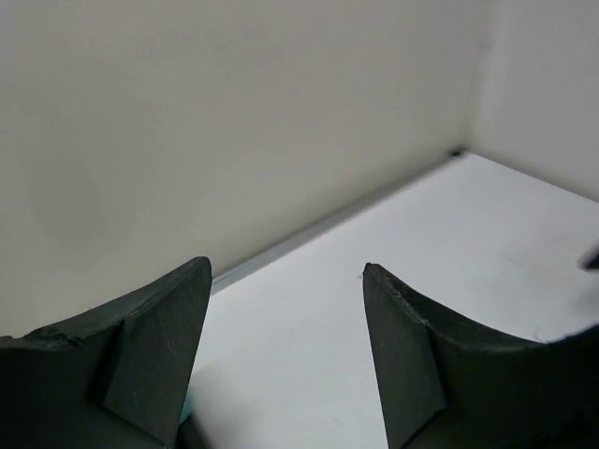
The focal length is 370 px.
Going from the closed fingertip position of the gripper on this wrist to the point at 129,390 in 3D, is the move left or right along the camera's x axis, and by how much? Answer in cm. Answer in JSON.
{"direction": "left", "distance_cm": 3.2}

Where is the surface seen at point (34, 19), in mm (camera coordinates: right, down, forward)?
(-284, -223, 389)

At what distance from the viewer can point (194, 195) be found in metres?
0.61

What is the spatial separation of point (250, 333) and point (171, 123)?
349 mm

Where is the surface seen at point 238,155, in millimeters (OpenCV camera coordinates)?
(-103, -121, 617)

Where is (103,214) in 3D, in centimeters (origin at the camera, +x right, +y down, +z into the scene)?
(-29.3, -2.0, 54.6)

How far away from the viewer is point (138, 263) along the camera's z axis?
623 millimetres

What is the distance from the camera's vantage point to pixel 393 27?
0.64m

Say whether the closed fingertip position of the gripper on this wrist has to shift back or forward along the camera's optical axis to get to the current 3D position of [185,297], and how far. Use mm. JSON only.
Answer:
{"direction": "back", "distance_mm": 30}

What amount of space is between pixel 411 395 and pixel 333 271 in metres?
0.61

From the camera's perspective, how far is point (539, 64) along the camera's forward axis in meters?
0.79

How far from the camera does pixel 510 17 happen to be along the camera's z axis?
2.622 feet

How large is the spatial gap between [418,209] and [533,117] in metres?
0.36

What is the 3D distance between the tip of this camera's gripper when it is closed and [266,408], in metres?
0.43

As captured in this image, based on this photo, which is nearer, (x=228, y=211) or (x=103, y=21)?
(x=103, y=21)

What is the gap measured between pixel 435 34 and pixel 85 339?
2.657ft

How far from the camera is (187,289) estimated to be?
0.12m

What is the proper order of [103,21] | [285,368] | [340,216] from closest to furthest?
[103,21], [285,368], [340,216]

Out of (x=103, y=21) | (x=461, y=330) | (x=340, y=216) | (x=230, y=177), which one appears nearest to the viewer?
(x=461, y=330)

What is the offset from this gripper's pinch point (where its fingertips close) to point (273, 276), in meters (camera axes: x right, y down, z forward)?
(-0.043, 0.076, 0.551)

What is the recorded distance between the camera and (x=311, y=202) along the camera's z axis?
2.527ft

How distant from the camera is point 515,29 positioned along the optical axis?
802 millimetres

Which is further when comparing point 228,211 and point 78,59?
point 228,211

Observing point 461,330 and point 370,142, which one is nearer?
point 461,330

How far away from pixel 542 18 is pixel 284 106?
58.8 cm

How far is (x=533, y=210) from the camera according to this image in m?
0.79

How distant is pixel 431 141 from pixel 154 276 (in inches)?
26.97
